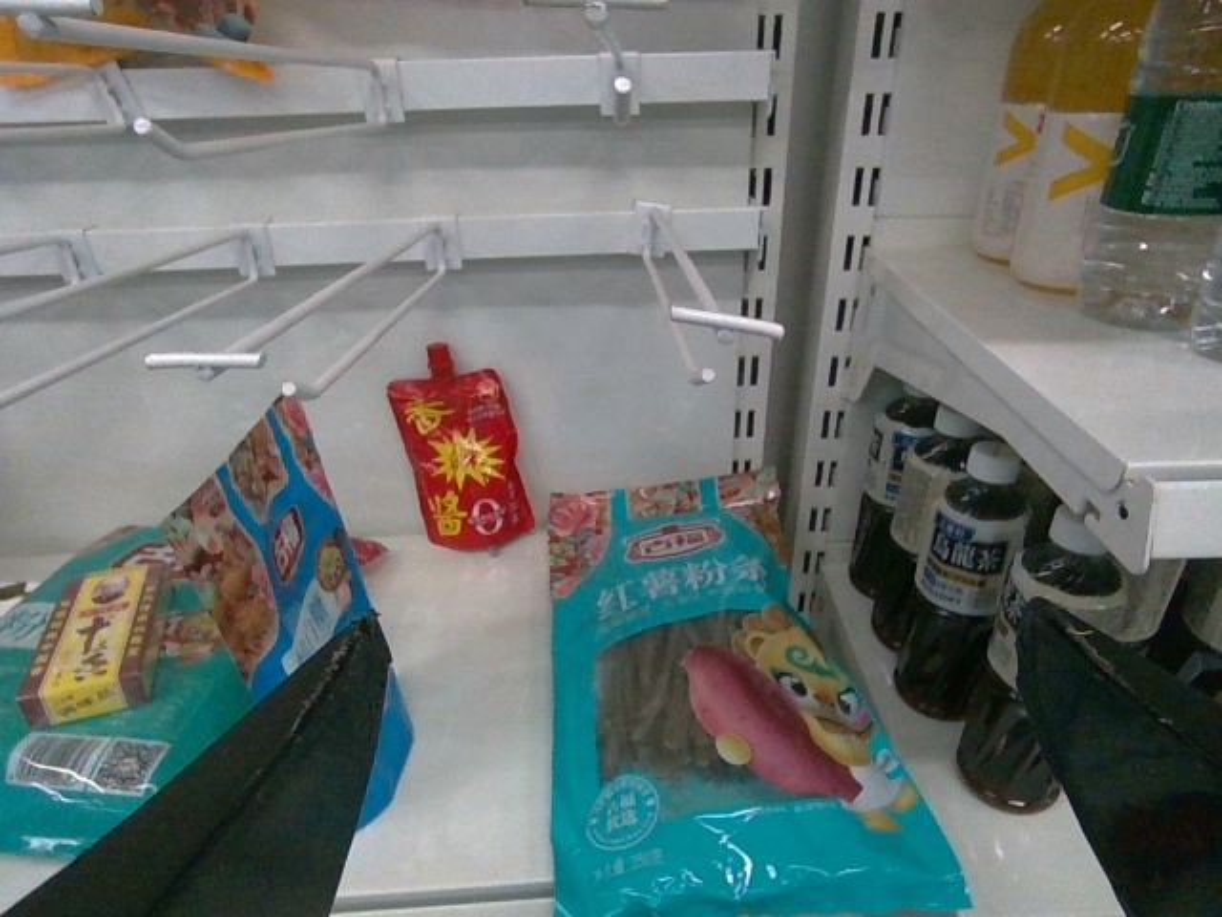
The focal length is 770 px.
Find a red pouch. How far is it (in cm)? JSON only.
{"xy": [459, 459], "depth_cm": 64.2}
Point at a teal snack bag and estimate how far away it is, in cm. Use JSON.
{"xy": [736, 719], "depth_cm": 43.7}
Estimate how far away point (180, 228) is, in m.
0.539
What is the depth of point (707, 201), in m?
0.569
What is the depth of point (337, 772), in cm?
8.4
